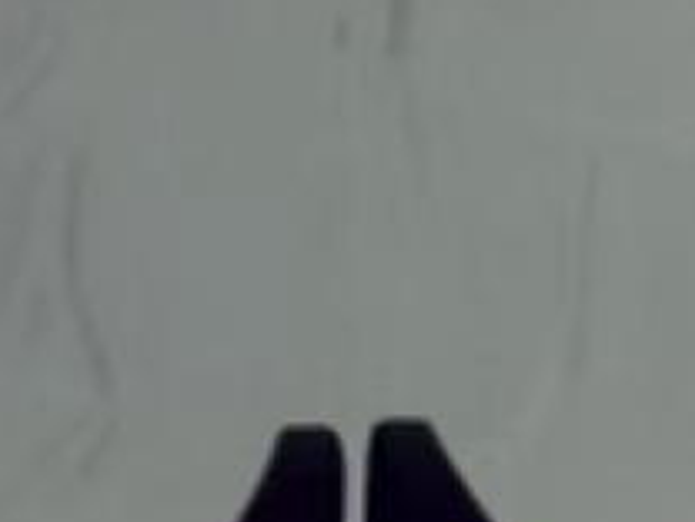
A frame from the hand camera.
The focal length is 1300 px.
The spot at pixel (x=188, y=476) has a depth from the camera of 337 mm.
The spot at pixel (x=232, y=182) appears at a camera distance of 421 mm.
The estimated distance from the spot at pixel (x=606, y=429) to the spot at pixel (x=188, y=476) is 128 mm.
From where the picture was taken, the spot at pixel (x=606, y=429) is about 384 mm away.
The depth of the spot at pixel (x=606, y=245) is 440 mm.
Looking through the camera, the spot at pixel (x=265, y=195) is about 420 mm away.
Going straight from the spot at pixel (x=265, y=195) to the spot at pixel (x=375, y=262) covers 43 mm.
